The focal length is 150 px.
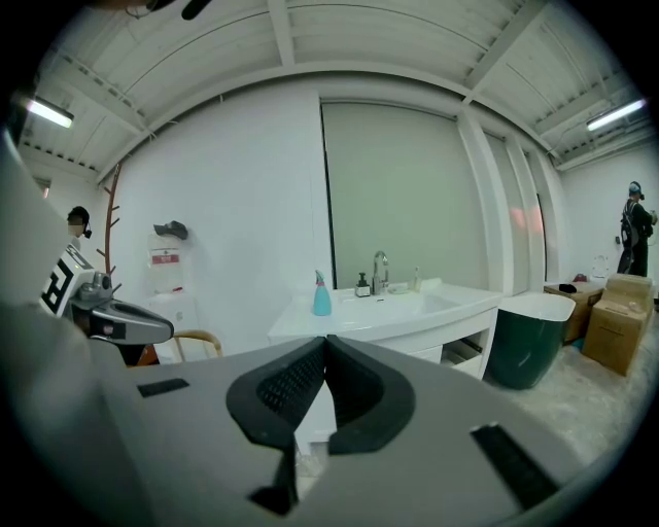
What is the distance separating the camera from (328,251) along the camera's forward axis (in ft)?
3.200

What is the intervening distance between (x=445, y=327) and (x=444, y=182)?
4.454 ft

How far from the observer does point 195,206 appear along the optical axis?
3.175 ft

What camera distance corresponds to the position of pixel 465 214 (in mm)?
1178

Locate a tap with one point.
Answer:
[381, 271]

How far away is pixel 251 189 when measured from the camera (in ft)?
3.209

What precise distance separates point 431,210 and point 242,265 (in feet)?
5.060

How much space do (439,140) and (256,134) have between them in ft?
5.848

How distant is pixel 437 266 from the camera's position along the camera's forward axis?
114.3 centimetres

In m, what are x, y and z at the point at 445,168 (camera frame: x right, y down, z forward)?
(1.131, -0.908, 1.186)

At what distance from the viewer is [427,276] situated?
1.135m

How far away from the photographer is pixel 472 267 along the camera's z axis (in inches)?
45.75

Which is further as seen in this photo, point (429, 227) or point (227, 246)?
point (429, 227)

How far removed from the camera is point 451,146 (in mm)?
1206

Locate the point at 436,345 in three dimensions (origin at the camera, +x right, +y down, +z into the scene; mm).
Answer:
(416, 333, 497)

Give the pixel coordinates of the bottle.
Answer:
(321, 294)

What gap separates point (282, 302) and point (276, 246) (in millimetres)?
362

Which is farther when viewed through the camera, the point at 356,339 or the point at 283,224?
the point at 283,224
